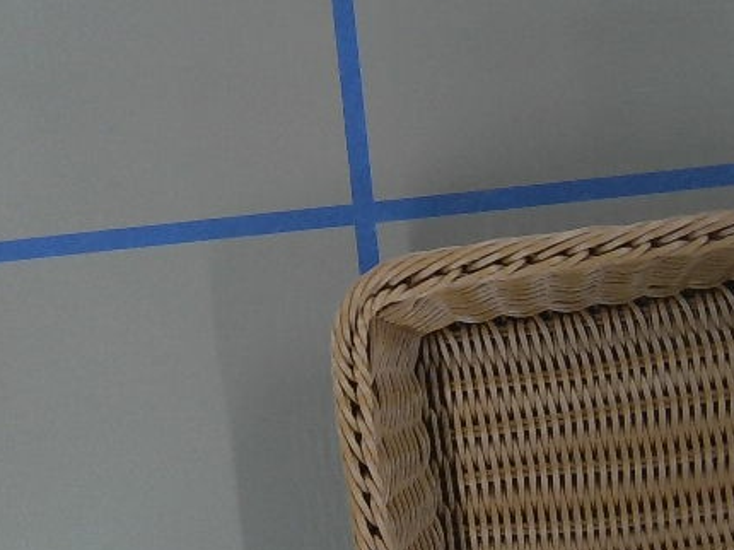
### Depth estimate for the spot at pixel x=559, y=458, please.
About 14.5 in.

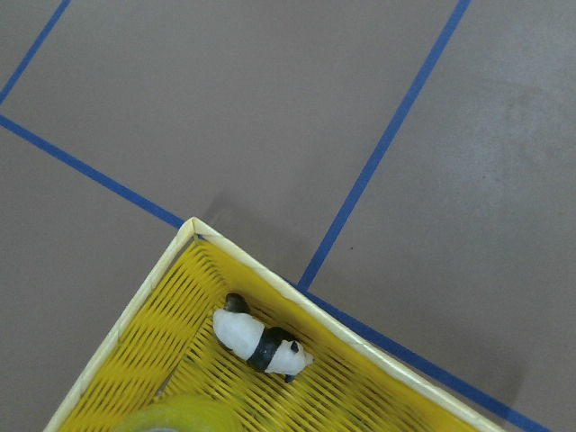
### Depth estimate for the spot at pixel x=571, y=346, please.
About 12.6 in.

